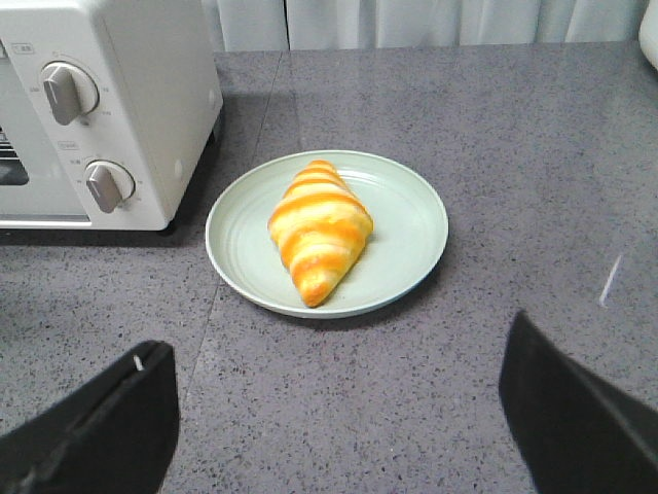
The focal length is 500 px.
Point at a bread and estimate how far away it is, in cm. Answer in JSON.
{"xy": [321, 225], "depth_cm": 38.3}
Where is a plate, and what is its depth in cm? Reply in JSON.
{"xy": [405, 246], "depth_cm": 41.7}
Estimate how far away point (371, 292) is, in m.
0.384
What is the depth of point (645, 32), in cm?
60.2
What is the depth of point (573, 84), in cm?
61.2
